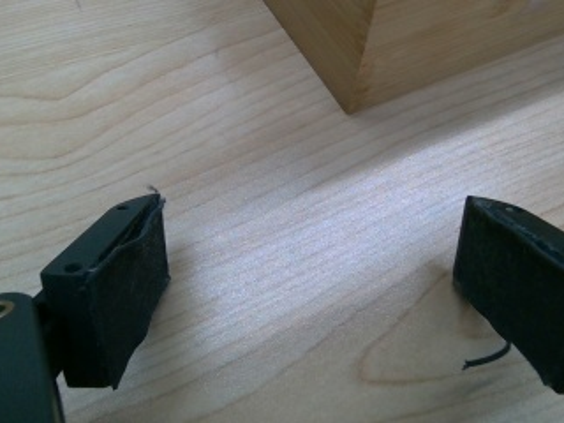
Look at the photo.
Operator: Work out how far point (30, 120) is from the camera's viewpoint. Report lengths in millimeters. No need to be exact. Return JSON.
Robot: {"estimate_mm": 124}
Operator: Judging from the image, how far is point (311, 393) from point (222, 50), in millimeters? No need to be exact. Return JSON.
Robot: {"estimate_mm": 117}
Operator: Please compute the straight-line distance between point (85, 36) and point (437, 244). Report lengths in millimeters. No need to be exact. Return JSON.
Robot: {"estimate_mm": 144}
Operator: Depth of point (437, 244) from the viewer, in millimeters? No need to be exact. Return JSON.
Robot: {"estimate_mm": 107}
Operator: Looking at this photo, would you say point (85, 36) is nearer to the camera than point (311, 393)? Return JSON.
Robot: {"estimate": false}
